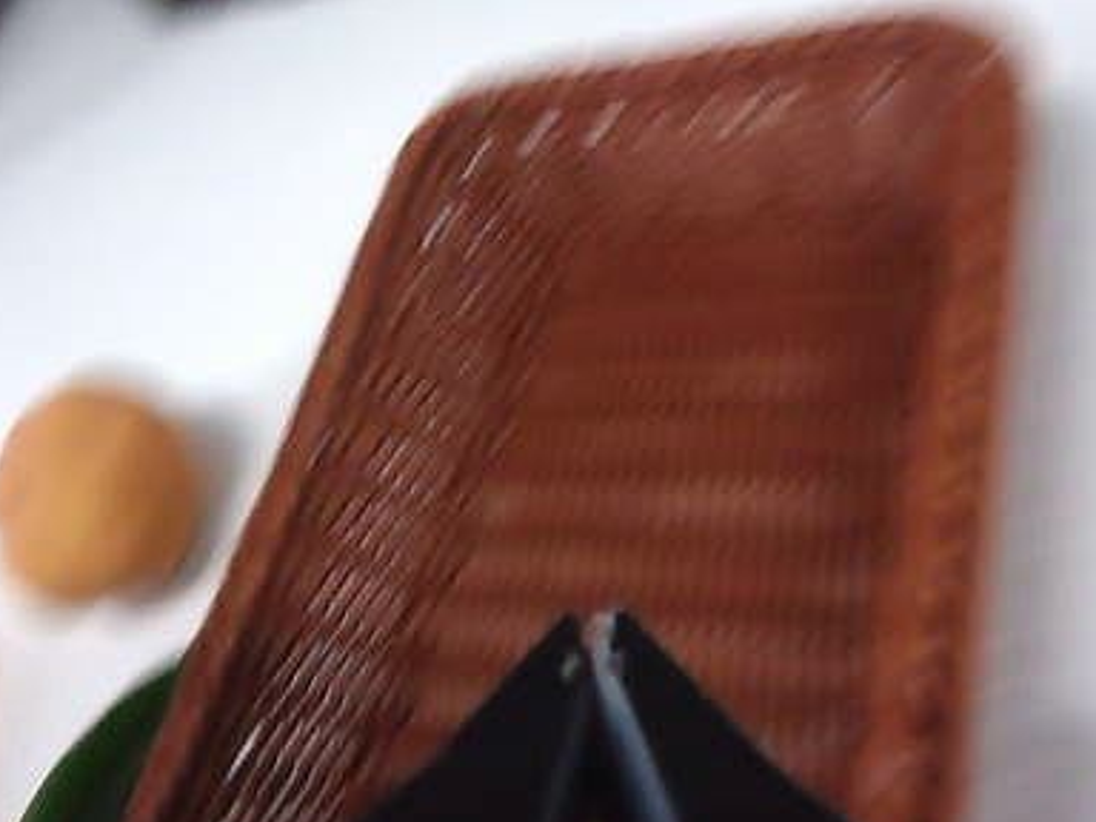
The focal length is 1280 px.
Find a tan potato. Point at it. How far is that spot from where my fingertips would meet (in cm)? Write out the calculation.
Where the fingertips would meet: at (606, 707), depth ~ 12.3 cm
Tan potato: at (95, 486), depth ~ 40.9 cm
Ahead = object depth - fingertip depth = 40.9 - 12.3 = 28.6 cm
Right of the fingertips ~ -16.0 cm
Down from the fingertips ~ -0.2 cm
Straight-line distance = sqrt(ahead**2 + right**2 + down**2) = sqrt(28.6**2 + (-16.0)**2 + (-0.2)**2) = 32.8 cm
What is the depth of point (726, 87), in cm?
37.4
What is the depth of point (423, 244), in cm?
41.0
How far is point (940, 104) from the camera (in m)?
0.36
